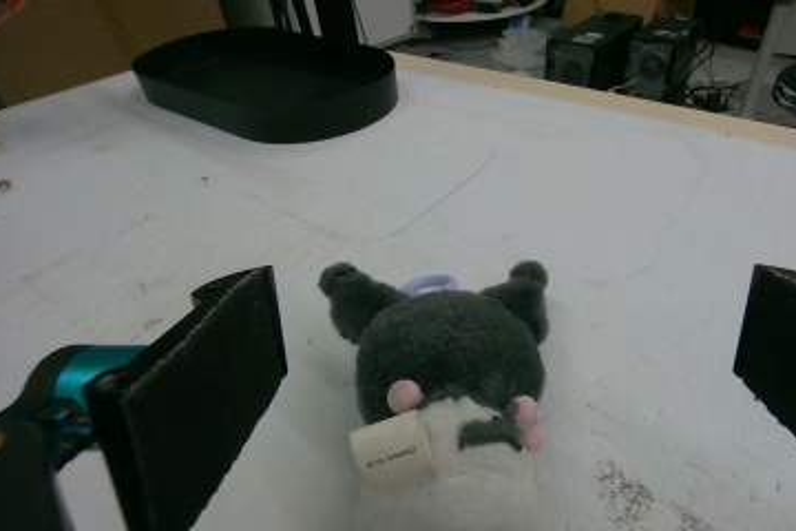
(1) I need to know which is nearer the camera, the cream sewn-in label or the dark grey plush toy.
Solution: The cream sewn-in label is in front.
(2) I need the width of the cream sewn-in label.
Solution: roughly 1.8 centimeters
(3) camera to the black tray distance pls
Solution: 46.7 centimeters, roughly.
